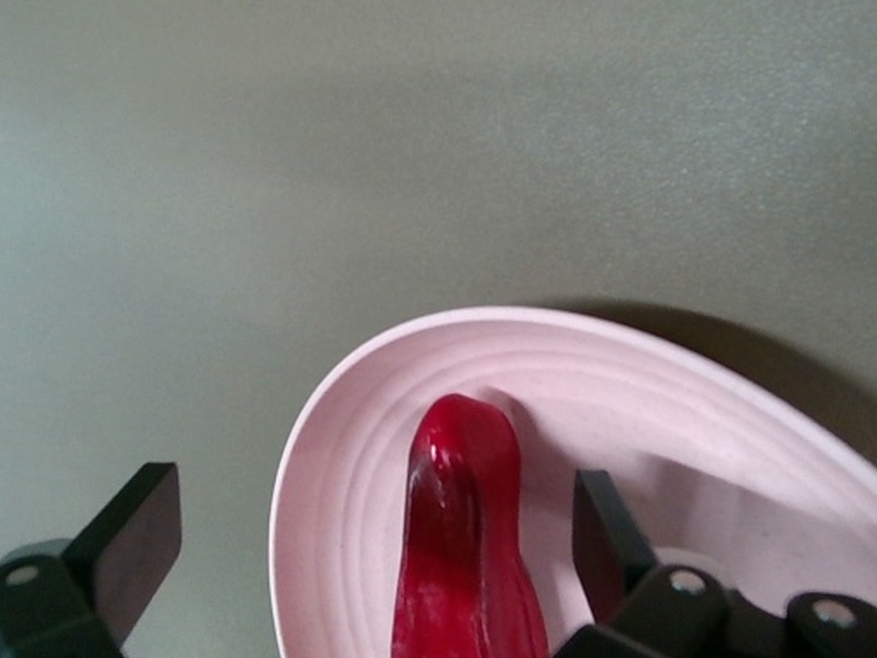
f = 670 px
Input: Seen in this image, does the gripper lie left or right of the red chili pepper at (466, 601)?
Output: Left
Input: Determine if the pink plate at (727, 475) sits right or left of the red chili pepper at (466, 601) in the picture.
Output: Right
Input: On screen, must the pink plate at (727, 475) move down or up to reach the red chili pepper at (466, 601)?
Output: Down
